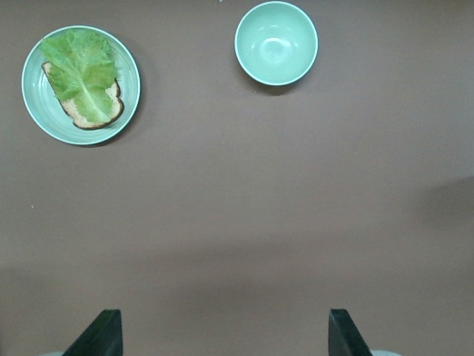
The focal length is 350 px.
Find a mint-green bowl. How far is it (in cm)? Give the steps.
Position in the image: (276, 36)
Endpoints: (234, 43), (317, 43)
Size in pixels = 317 - 234 = 83 px
Physical size ≈ 13.5 cm
Depth = focal length · physical size / size in pixels = 350 · 13.5 / 83 = 56.9 cm
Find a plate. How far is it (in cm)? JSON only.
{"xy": [42, 104], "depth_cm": 60.2}
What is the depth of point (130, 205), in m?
0.630
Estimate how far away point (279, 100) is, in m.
0.624
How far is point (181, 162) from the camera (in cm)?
62.8
